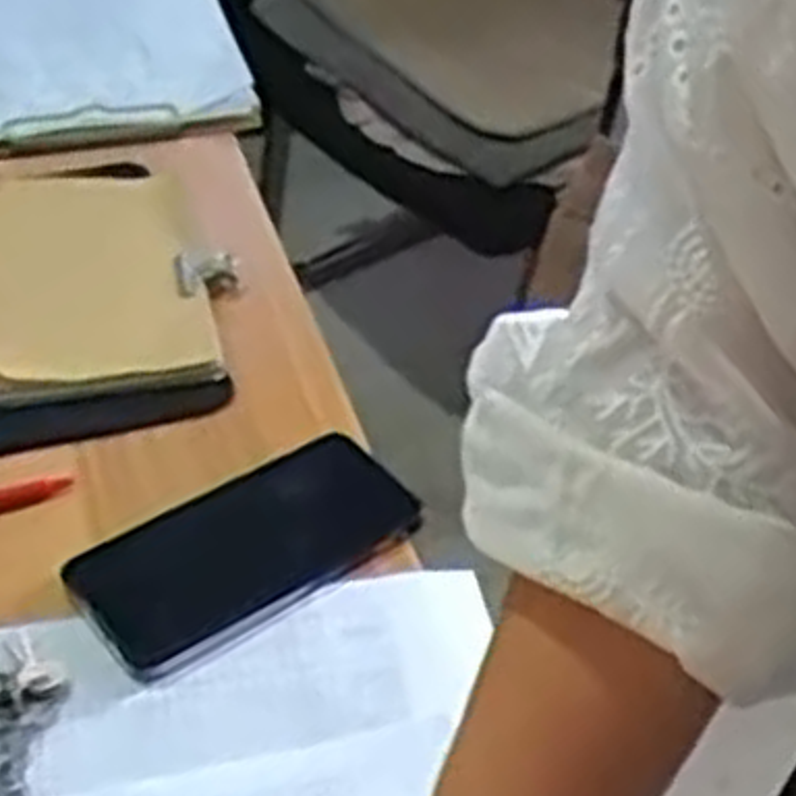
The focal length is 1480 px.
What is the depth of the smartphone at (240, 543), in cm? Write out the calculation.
Edges: (98, 630), (388, 470)
Real size parallel to the image plane ≈ 15.5 cm
Size in the image = √((388 − 98)² + (630 − 470)²) = 331 px
Depth = focal length × real size / size in the image = 1480 × 15.5 / 331 = 69.3 cm
